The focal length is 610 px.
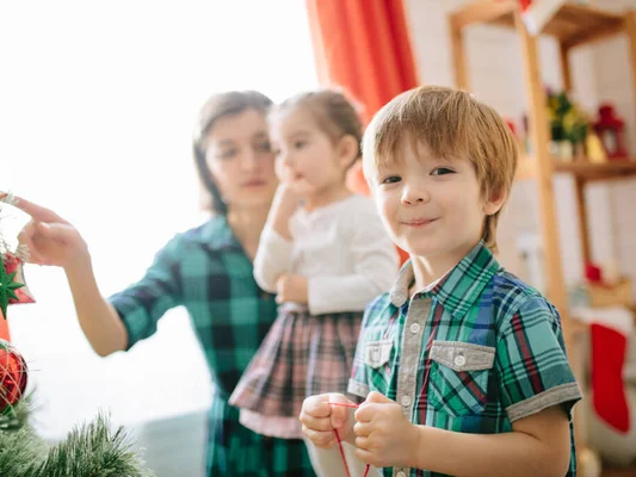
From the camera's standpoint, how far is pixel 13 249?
862mm

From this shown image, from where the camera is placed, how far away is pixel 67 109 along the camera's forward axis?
4.39 feet

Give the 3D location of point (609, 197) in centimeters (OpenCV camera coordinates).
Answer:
(131, -18, 277)

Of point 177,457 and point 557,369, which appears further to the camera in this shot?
point 177,457

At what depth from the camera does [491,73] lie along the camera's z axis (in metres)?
2.51

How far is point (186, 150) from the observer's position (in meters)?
1.47

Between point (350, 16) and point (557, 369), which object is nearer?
point (557, 369)

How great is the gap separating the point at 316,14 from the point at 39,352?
1.02m

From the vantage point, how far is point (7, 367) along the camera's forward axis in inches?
29.9

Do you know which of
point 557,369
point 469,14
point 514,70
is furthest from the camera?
point 514,70

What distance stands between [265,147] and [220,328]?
0.37 meters

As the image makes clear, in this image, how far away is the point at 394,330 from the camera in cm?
86

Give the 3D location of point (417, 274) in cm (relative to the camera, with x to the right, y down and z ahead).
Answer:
(14, 5, 88)

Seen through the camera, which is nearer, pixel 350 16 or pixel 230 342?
pixel 230 342

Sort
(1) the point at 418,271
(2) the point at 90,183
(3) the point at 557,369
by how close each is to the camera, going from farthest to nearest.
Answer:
1. (2) the point at 90,183
2. (1) the point at 418,271
3. (3) the point at 557,369

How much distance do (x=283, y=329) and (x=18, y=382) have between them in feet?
1.54

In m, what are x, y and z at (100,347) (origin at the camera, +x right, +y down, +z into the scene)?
(-0.39, 0.20, 1.09)

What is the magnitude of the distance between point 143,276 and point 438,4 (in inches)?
64.0

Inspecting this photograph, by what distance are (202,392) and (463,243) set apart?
1.01 m

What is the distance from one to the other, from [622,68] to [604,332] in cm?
128

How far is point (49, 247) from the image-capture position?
0.99m

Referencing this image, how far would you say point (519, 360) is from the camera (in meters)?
0.74

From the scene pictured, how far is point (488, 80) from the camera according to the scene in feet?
8.21
